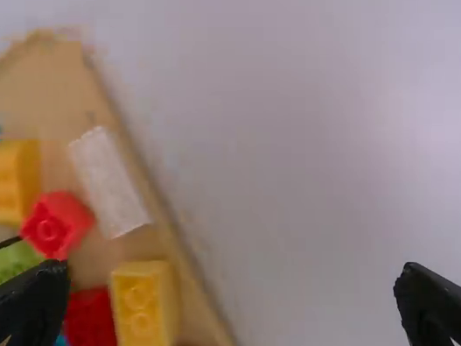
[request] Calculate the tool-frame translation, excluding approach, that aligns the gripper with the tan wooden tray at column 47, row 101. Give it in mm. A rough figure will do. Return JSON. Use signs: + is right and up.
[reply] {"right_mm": -121, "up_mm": 7}
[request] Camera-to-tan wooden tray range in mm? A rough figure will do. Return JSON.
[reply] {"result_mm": 225}
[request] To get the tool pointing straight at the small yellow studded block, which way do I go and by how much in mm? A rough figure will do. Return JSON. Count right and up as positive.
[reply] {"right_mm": -50, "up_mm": -89}
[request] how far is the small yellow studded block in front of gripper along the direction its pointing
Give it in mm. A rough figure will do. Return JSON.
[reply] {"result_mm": 66}
